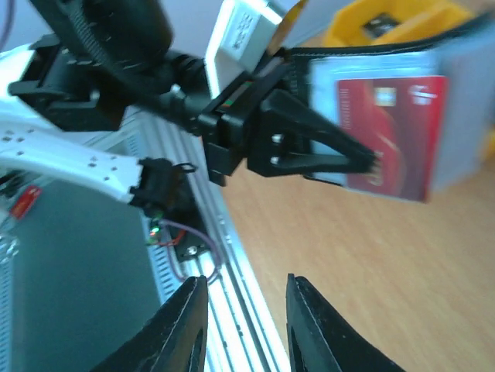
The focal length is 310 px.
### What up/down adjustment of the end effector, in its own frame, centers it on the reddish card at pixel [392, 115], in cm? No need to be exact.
Go 3cm up.

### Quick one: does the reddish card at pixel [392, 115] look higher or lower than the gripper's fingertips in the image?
The reddish card at pixel [392, 115] is higher in the image.

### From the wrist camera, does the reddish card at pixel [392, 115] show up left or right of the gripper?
Confirmed: right.

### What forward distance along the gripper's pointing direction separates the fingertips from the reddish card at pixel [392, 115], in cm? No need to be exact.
Roughly 10cm ahead of the tips.

